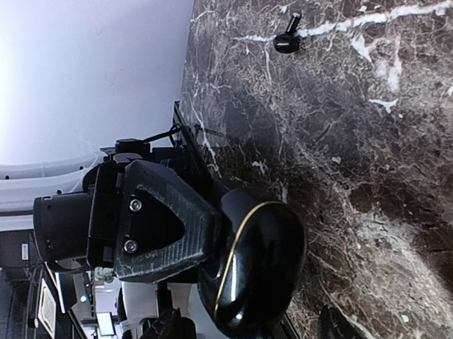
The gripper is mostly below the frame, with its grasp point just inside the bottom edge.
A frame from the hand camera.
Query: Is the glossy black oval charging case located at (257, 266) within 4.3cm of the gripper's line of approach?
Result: yes
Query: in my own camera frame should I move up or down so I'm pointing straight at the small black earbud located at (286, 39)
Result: up
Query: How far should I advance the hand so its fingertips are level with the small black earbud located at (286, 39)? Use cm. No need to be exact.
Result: roughly 14cm
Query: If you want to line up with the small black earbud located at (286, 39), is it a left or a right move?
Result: right
